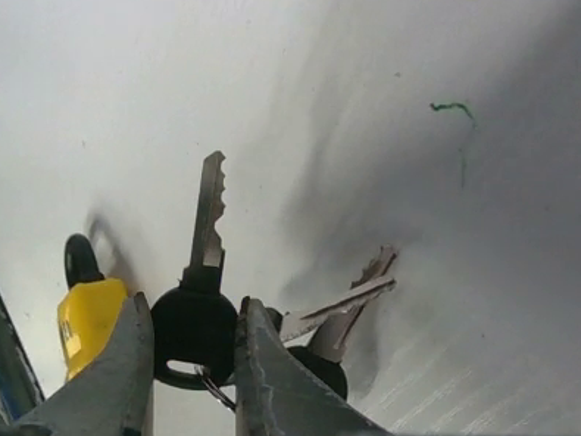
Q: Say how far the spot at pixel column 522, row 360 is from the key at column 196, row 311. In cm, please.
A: 6.7
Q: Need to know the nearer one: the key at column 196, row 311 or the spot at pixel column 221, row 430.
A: key at column 196, row 311
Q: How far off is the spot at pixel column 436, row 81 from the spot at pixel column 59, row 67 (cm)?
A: 19.4
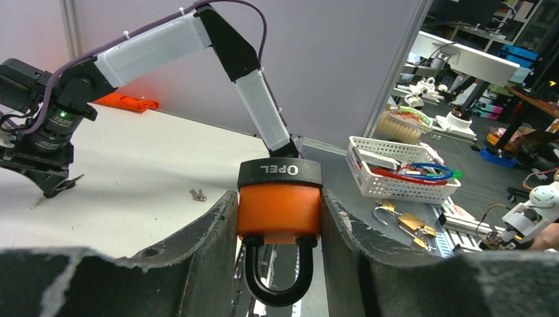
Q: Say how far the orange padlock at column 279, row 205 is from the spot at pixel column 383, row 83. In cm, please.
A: 85.8
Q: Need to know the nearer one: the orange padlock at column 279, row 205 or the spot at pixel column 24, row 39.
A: orange padlock at column 279, row 205
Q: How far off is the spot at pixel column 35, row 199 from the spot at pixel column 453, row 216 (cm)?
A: 99.0
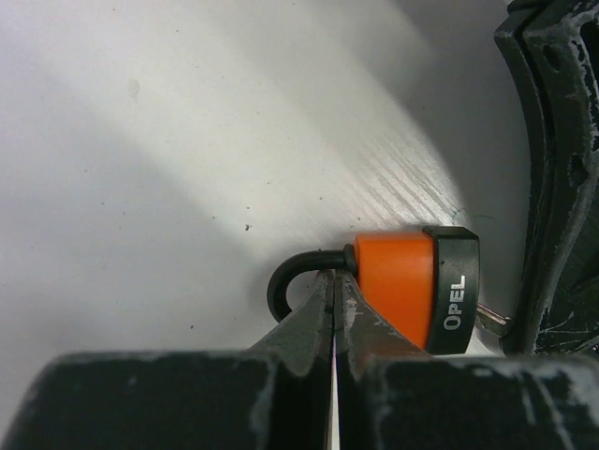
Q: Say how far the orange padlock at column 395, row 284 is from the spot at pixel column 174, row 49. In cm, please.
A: 11.5
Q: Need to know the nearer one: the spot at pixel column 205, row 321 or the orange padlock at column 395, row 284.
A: orange padlock at column 395, row 284
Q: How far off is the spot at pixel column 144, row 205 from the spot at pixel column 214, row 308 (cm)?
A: 4.5
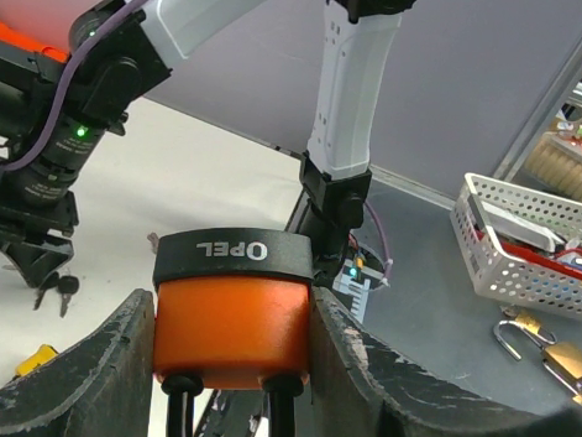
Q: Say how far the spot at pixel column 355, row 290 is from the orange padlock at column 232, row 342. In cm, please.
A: 58.3
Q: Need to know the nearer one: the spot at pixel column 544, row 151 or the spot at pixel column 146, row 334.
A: spot at pixel column 146, row 334
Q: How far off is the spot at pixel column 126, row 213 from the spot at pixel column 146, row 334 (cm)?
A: 58.7
